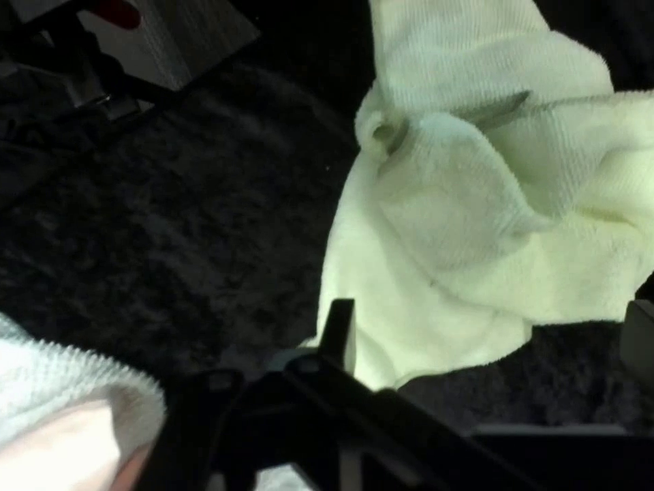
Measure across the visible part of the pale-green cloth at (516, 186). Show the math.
Physical size ≈ 18.2 cm
Edges: (481, 365), (548, 26)
Size in the image = sqrt((548 - 481)^2 + (365 - 26)^2) = 346 px
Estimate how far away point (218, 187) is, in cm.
28.0
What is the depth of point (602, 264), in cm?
24.7
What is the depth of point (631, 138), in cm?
22.5
